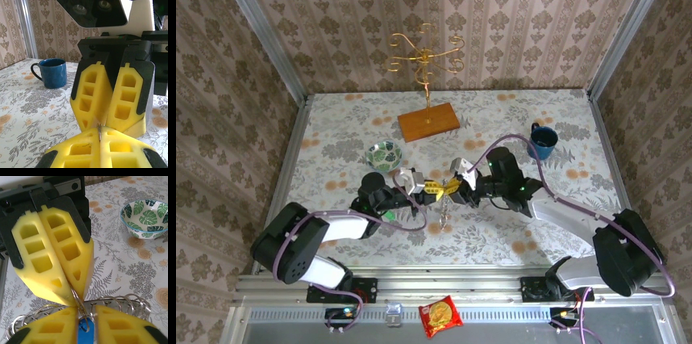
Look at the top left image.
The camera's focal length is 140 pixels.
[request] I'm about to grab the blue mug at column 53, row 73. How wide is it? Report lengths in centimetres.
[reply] It's about 11.6 centimetres across.
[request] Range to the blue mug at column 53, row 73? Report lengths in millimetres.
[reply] It's about 439 millimetres away.
